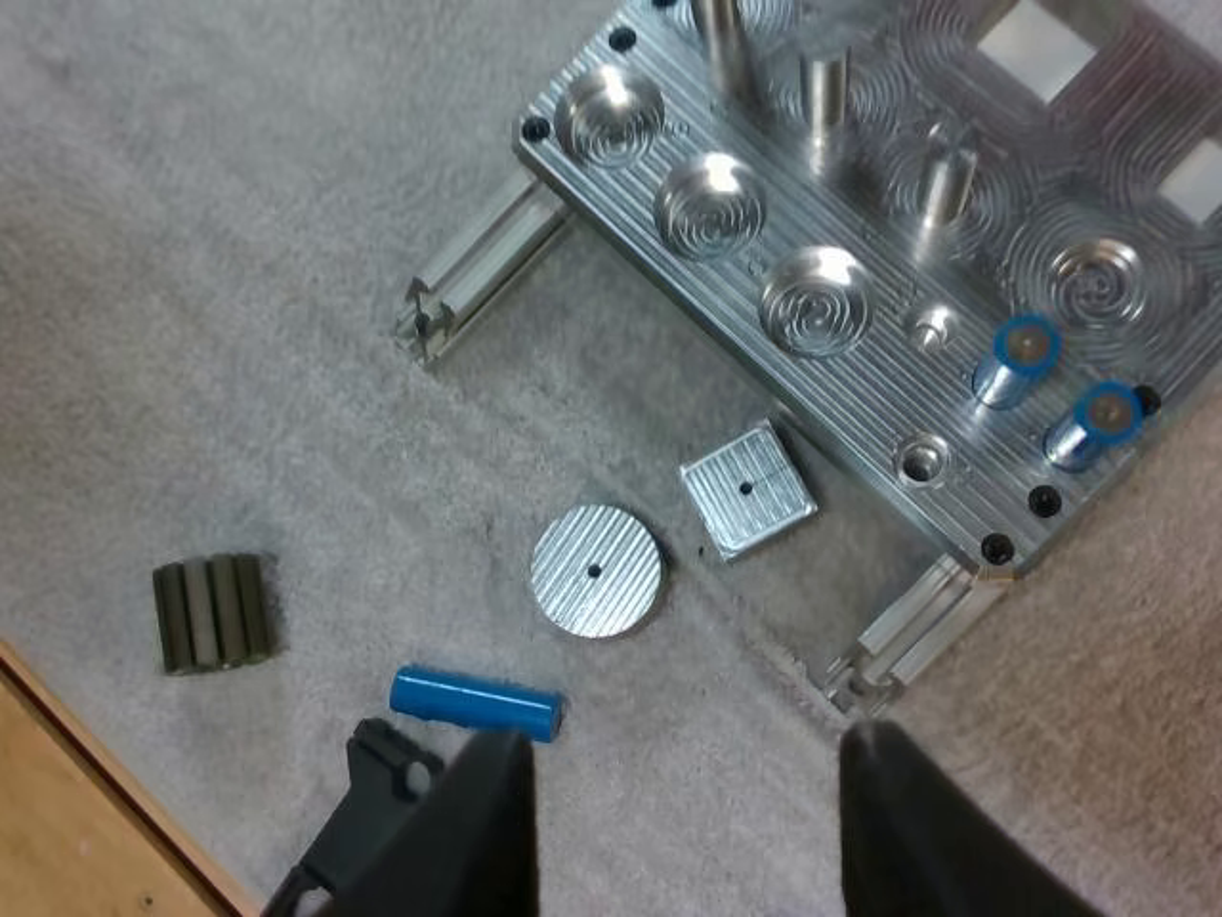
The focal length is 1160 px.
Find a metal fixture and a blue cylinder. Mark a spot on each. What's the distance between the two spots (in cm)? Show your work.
Metal fixture: at (749, 495), depth ≈ 42.6 cm
Blue cylinder: at (468, 702), depth ≈ 44.3 cm
Offset in the image plane ≈ 13.1 cm
Depth offset = 44.3 − 42.6 = 1.7 cm
Distance = √(offset in the image plane² + depth offset²) = √(13.1² + 1.7²) = 13.2 cm
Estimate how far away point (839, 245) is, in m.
0.41
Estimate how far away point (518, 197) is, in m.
0.46
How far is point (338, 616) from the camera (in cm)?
47.1
